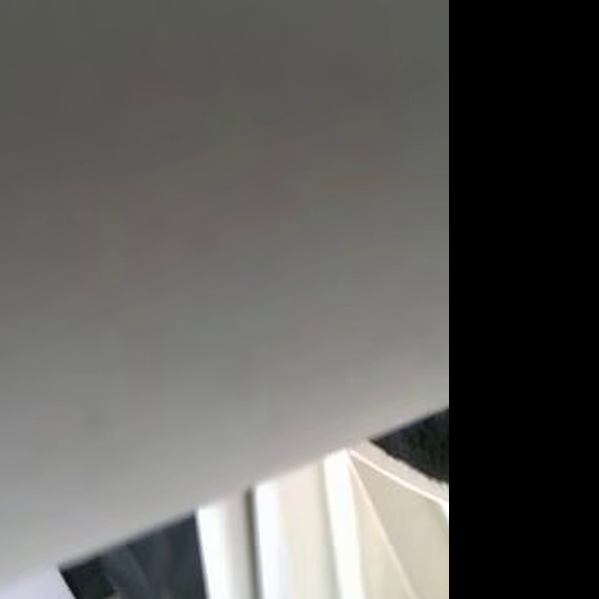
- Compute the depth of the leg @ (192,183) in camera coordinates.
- Roughly 4.5 cm from the viewpoint.
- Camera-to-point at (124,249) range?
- I'd say 4.4 cm.
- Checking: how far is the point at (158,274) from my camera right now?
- 4.6 cm or so.
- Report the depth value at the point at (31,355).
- Looks like 4.3 cm.
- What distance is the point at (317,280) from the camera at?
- It's 5.2 cm away.
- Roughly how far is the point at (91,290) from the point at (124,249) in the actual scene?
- Somewhere around 0.3 cm.
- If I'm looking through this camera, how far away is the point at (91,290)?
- About 4.4 cm.
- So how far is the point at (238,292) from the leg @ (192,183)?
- That's roughly 0.9 cm.
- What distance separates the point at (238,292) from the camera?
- Looks like 4.9 cm.
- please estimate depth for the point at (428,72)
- Estimated at 5.3 cm.
